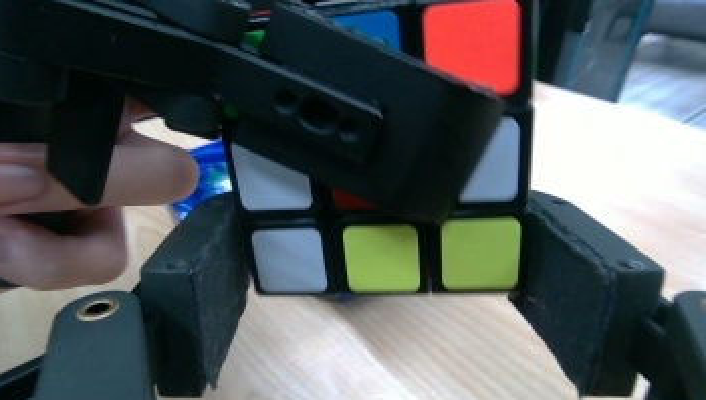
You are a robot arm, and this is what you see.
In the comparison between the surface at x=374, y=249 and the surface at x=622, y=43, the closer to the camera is the surface at x=374, y=249.
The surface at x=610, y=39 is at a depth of 62.7 inches.
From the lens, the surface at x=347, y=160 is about 2.7 inches away.
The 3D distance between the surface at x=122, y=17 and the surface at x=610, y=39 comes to 74.9 inches.
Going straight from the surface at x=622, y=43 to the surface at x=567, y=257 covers 75.0 inches.
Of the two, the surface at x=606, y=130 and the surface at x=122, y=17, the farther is the surface at x=606, y=130.
